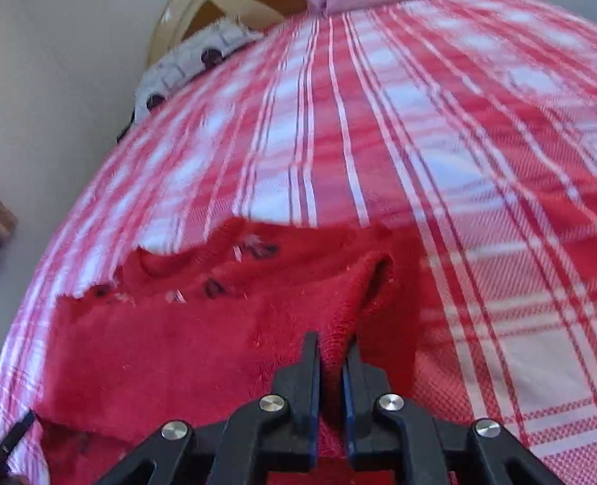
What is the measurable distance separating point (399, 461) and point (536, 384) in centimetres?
11.2

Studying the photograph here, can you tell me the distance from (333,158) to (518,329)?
0.738 ft

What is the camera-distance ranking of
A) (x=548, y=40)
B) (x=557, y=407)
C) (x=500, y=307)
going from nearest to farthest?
1. (x=557, y=407)
2. (x=500, y=307)
3. (x=548, y=40)

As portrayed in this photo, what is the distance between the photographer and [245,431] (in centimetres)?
6.3

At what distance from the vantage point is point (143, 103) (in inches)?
42.45

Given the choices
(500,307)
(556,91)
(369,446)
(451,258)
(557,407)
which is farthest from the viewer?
(556,91)

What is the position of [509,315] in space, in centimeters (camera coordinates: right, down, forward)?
(11.7, 4.0, 14.4)

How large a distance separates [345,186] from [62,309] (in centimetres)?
35.3

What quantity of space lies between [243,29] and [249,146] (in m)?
0.936

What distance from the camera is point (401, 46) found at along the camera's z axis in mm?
445

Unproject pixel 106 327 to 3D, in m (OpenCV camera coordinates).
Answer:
(-0.185, 0.078, 0.252)

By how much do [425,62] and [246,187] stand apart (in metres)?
0.310

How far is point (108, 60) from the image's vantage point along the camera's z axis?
142.5 cm

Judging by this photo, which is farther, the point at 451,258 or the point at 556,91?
the point at 556,91

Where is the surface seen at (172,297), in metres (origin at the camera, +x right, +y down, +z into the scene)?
(-0.108, 0.045, 0.250)

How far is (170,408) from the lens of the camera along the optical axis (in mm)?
176

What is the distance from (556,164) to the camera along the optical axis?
18.1cm

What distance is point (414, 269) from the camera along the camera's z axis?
0.587ft

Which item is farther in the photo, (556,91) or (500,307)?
(556,91)

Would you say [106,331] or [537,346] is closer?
[537,346]

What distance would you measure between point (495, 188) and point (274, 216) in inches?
7.34

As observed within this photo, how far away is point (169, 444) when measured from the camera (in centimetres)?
5.7

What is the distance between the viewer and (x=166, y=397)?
184mm
